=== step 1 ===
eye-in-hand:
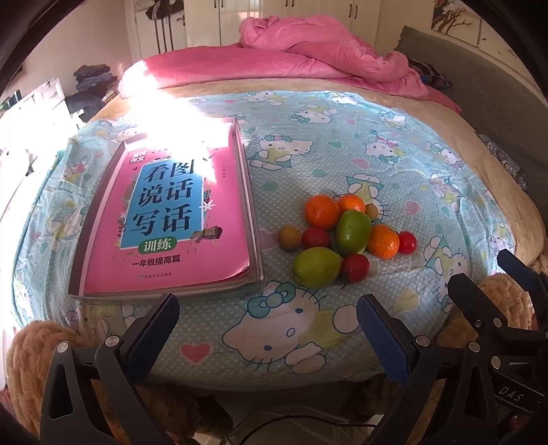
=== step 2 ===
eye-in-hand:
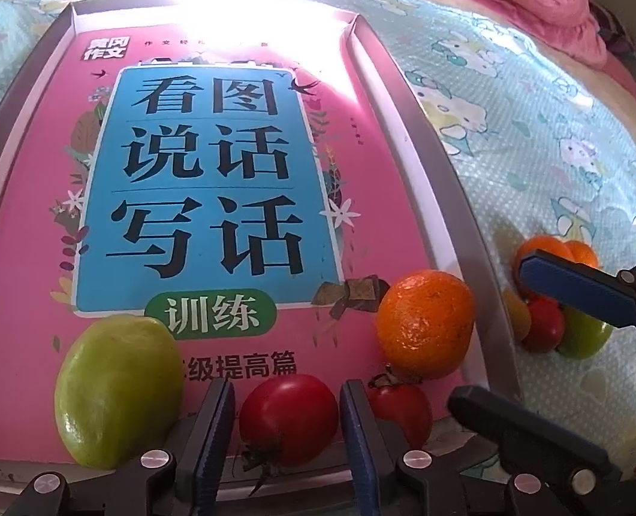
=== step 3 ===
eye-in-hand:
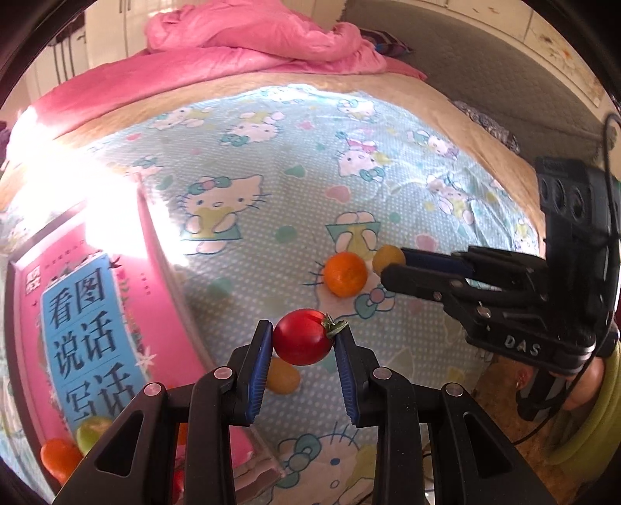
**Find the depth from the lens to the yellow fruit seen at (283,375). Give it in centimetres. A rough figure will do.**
Depth: 15 cm.

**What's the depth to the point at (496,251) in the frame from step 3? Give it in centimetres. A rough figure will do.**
About 15 cm from the camera.

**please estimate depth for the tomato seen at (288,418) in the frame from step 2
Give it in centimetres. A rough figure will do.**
That's 10 cm.

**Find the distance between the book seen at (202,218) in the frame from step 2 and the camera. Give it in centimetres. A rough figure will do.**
The depth is 15 cm.

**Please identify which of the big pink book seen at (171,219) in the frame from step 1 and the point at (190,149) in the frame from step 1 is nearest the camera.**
Should be the big pink book seen at (171,219) in the frame from step 1.

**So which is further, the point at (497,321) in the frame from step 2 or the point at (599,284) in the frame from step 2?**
I'd go with the point at (497,321) in the frame from step 2.

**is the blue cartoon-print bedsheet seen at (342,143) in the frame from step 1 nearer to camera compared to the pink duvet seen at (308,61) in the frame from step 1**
yes

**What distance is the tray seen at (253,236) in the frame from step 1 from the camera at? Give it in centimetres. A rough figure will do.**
I'd say 21 cm.

